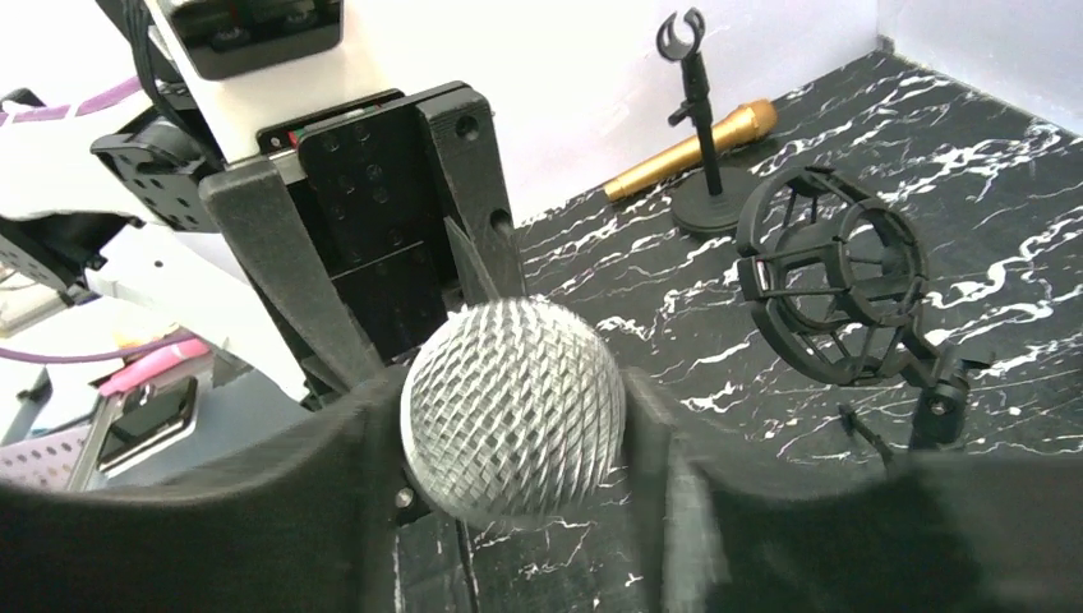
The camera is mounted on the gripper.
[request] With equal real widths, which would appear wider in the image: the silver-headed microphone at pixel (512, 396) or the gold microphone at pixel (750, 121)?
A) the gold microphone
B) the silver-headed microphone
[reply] B
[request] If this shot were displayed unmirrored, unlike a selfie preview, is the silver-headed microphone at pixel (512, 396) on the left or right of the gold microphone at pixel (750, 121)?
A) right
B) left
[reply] B
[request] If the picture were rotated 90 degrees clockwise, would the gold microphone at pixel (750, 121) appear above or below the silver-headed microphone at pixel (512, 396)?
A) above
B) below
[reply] B
